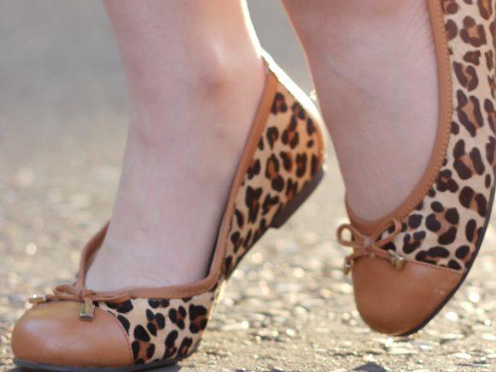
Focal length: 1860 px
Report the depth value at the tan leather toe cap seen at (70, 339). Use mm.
924 mm

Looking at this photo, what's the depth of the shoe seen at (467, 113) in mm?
927 mm

